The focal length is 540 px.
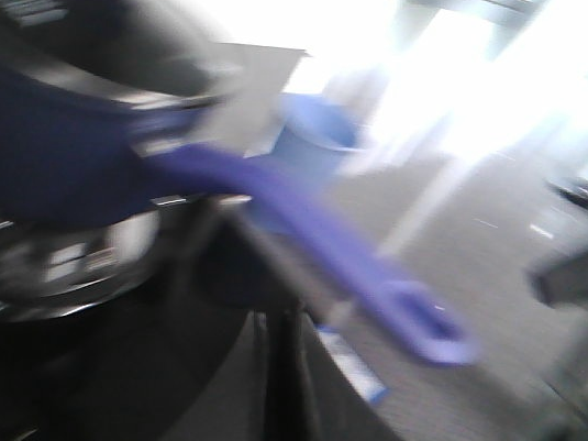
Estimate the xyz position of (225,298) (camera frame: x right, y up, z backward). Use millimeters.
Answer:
(-50, -57, -400)

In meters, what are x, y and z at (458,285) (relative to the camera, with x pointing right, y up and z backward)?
(0.172, -0.067, -0.576)

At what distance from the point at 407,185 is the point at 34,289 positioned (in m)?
0.496

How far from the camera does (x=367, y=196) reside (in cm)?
63.0

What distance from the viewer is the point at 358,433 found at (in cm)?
7.3

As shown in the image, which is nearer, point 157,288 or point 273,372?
point 273,372

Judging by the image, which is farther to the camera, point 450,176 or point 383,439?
point 450,176

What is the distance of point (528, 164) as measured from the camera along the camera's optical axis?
3.337 feet

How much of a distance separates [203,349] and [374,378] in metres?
0.137

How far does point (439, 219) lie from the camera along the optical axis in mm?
670

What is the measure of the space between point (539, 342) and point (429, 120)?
0.481 m

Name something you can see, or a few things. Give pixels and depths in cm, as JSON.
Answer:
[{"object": "pot", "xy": [26, 134], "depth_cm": 24.5}]

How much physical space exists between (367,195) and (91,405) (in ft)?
1.344

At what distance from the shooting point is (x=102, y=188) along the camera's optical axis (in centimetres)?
26.7

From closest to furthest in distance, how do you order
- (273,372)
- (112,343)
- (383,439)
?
(383,439), (273,372), (112,343)

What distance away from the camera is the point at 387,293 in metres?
0.223

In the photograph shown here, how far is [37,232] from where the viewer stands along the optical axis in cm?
29.8

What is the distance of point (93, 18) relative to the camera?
0.270 meters
